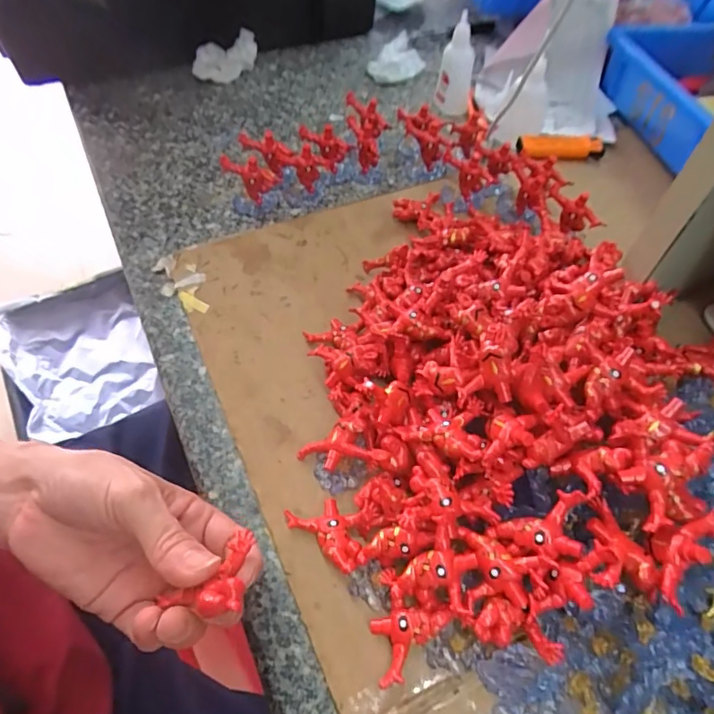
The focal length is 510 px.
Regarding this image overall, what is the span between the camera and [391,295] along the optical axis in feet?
1.164

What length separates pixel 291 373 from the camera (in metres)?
0.343

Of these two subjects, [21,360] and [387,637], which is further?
[21,360]

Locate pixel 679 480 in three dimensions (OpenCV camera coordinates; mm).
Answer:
(149, 57, 238)

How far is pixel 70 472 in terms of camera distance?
23.8 cm

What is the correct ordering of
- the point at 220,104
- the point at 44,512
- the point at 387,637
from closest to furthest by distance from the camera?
the point at 44,512
the point at 387,637
the point at 220,104

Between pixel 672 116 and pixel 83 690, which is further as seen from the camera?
pixel 672 116

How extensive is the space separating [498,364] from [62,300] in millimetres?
1077

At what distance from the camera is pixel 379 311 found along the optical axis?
0.349 metres

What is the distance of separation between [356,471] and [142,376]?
819mm

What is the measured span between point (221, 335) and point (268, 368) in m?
0.047

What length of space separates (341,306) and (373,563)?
0.182 metres

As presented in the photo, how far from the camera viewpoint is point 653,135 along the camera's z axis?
513 mm

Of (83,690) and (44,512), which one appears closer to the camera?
(44,512)

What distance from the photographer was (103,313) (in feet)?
3.561

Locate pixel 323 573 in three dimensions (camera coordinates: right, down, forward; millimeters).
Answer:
(-18, 116, 271)

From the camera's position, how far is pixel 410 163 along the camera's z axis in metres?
0.485

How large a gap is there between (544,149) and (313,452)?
0.378 metres

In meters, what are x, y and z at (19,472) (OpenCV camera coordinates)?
(-0.163, 0.056, 0.242)

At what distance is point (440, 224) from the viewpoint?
0.405 meters

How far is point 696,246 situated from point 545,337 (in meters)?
0.114

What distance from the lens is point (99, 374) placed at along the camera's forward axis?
100.3 centimetres

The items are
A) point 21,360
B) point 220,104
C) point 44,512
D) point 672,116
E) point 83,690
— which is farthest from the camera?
point 21,360
